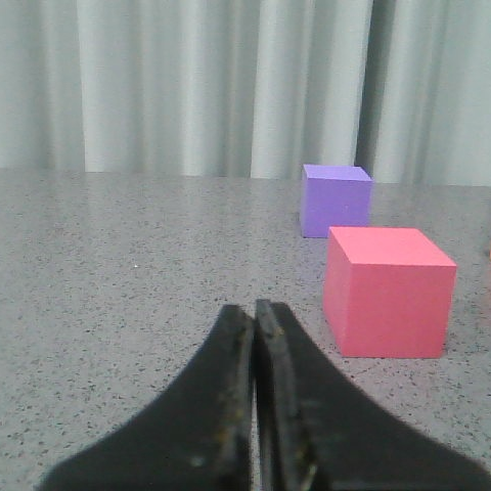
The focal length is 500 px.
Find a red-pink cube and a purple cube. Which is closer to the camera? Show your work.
Red-pink cube: pixel (389, 278), depth ≈ 28.3 cm
Purple cube: pixel (337, 191), depth ≈ 47.3 cm
Comparison: 28.3 < 47.3
Closer to the camera: red-pink cube
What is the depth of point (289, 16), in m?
0.655
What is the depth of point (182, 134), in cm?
70.4
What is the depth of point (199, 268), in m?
0.409
